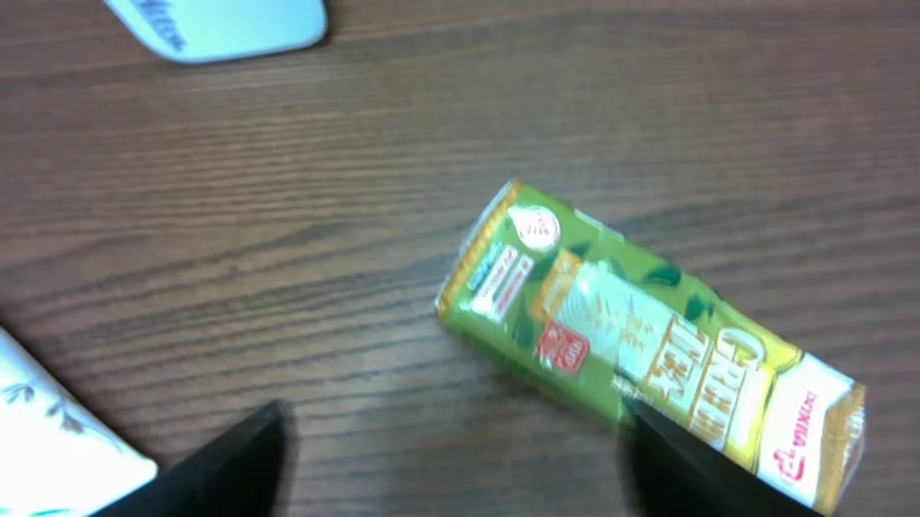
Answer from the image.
The longest side of the yellow Pokka green tea packet at column 608, row 325 is approximately 14 cm.
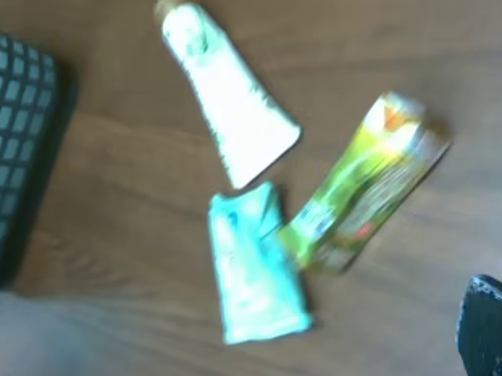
The longest side of the yellow-green Pokka packet at column 399, row 144 is approximately 14 cm.
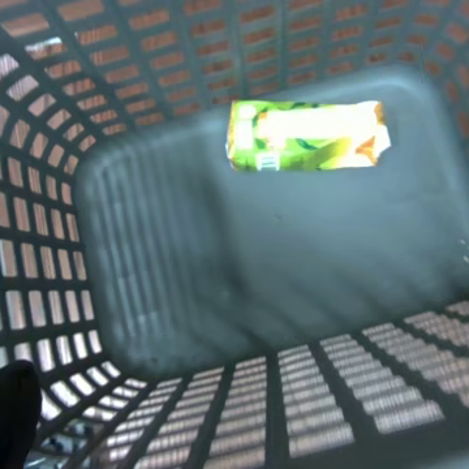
The longest side of the yellow-green packet at column 285, row 136 is approximately 14 cm.
